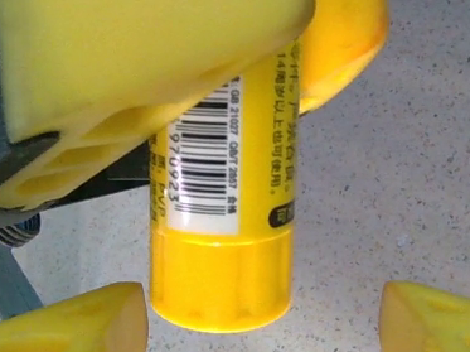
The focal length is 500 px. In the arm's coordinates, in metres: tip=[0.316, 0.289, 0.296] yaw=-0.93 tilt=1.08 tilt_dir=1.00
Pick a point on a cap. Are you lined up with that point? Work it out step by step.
Cap: at (209, 285)
Where the gripper would land if lowered straight down: (262, 307)
Error right in the image ≈ 0.005 m, ignoring height (the point only appears left of the landing spot because of the viewpoint)
Error up in the image ≈ 0.000 m
Image right, in the arm's axes = (cos(yaw), sin(yaw)) = (cos(-0.93), sin(-0.93)) = (0.598, -0.802)
Image up, in the arm's axes = (-sin(yaw), cos(yaw)) = (0.802, 0.598)
Move = error right × image right + error up × image up = 0.005 × (0.598, -0.802) + 0.000 × (0.802, 0.598) = (0.003, -0.004) m
New position = tip + move = (0.316, 0.289) + (0.003, -0.004) = (0.319, 0.285) m
Distance to move = √(0.003² + (-0.004)²) = 0.005 m
Lined up (within 0.02 m)? 0.005 < 0.02, so yes
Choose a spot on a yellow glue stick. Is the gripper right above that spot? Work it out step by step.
Yellow glue stick: at (223, 163)
Where the gripper would land if lowered straight down: (262, 307)
Error right in the image ≈ 0.013 m, ignoring height (the point only appears left of the landing spot because of the viewpoint)
Error up in the image ≈ 0.015 m
Image right, in the arm's axes = (cos(yaw), sin(yaw)) = (cos(-0.93), sin(-0.93)) = (0.598, -0.802)
Image up, in the arm's axes = (-sin(yaw), cos(yaw)) = (0.802, 0.598)
Move = error right × image right + error up × image up = 0.013 × (0.598, -0.802) + 0.015 × (0.802, 0.598) = (0.020, -0.001) m
New position = tip + move = (0.316, 0.289) + (0.020, -0.001) = (0.336, 0.288) m
Distance to move = √(0.020² + (-0.001)²) = 0.02002 m
Lined up (within 0.02 m)? 0.02002 ≥ 0.02, so no
